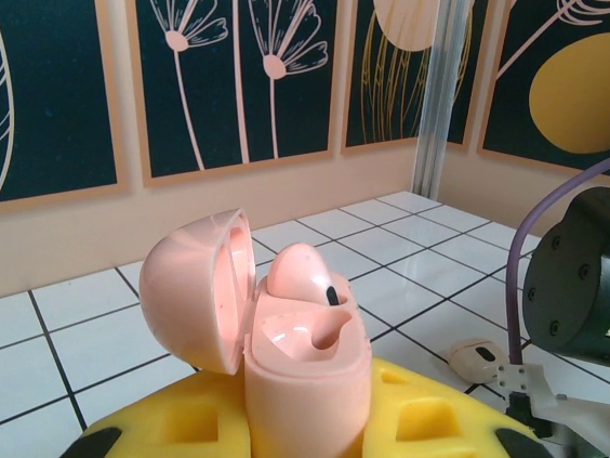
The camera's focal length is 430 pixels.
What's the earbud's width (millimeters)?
12 mm.
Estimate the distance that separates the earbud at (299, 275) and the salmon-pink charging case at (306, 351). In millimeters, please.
16 mm.
